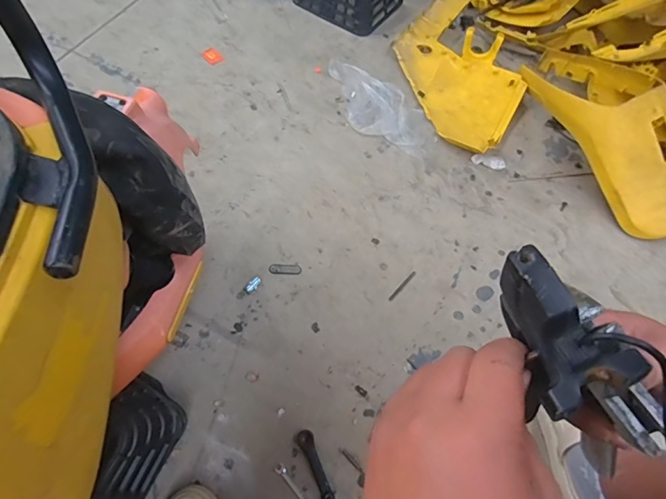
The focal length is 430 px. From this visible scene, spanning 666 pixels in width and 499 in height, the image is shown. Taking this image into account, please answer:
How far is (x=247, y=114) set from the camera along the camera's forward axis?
117.4 cm

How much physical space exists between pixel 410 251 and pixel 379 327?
0.664 ft

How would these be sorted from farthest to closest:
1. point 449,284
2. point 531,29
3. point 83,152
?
point 531,29 → point 449,284 → point 83,152

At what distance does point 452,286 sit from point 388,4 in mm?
1016

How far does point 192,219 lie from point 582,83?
1.23 meters

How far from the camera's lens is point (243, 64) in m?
1.28

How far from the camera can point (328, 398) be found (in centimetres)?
81.7

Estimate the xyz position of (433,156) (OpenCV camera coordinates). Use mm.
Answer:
(267, -250, 1140)

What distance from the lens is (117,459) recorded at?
1.925 feet

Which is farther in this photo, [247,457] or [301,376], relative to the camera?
[301,376]

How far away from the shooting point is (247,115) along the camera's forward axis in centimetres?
117.2

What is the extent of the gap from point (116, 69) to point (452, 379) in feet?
4.47

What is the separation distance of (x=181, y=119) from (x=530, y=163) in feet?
3.13

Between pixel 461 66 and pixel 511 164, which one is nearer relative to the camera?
pixel 511 164

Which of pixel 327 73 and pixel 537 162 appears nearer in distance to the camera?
pixel 537 162

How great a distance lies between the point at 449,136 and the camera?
1.19 meters

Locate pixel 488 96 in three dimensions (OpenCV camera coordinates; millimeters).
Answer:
(453, -446, 1245)

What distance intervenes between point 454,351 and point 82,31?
1577 millimetres

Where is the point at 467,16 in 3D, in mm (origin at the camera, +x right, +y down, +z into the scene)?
(450, -781, 1430)

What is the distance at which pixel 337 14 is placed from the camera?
139.5 centimetres

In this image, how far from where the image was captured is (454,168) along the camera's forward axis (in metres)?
1.13

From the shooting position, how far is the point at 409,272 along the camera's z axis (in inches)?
38.04

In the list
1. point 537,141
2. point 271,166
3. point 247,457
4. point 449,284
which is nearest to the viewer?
point 247,457
